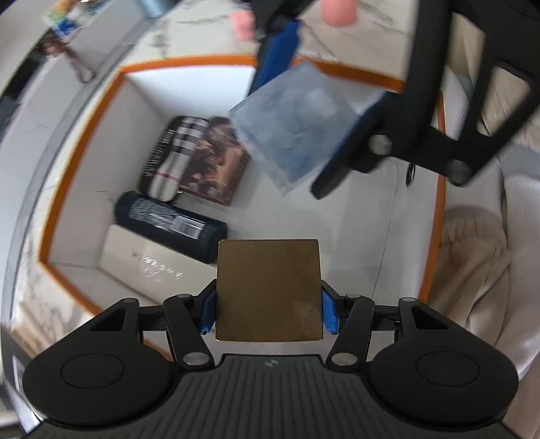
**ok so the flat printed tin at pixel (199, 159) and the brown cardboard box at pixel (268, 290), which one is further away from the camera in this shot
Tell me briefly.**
The flat printed tin, it's more distant.

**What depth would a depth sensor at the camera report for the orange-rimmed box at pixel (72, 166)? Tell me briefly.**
About 175mm.

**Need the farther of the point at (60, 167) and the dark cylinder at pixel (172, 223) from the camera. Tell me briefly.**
the point at (60, 167)

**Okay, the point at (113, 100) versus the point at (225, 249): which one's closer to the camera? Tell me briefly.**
The point at (225, 249) is nearer.

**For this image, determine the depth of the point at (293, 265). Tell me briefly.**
The depth is 132mm.

